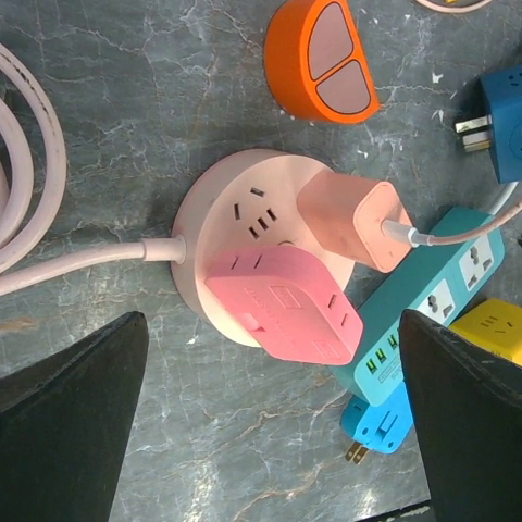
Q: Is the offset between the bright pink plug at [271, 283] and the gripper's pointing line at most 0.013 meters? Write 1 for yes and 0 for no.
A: 0
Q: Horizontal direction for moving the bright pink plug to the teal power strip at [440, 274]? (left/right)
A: right
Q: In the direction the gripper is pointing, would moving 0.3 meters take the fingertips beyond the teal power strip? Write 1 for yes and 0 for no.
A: 1
